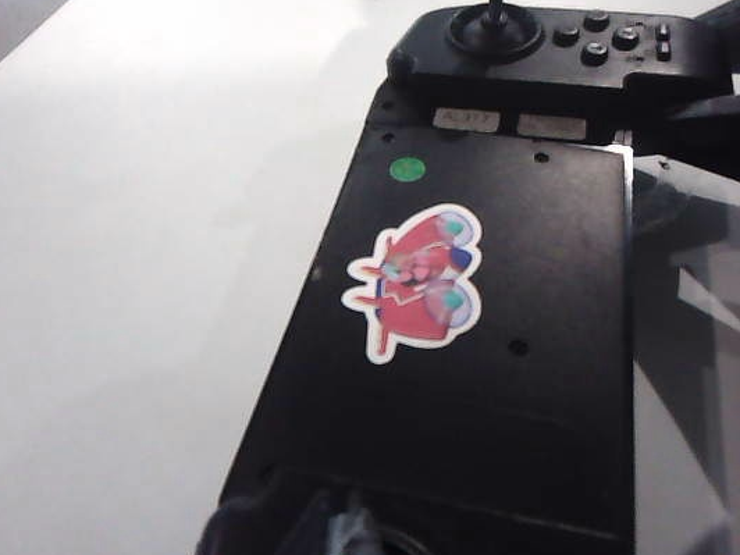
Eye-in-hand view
How far is the spot at 267,200 from me, looking through this camera? In cm, please. Digits only. -> 21.0
Report the depth value at the spot at 483,267. In cm, please. Digits only. -> 16.0
Distance of the spot at 333,56 relative to the spot at 529,363? In cm, please. Digits only. -> 16.8
Of the two, the spot at 529,363 and the spot at 143,52, which is closest to the camera? -> spot at 529,363
The spot at 333,56 vs the spot at 608,454: is the first one farther from the camera? True or false? -> True
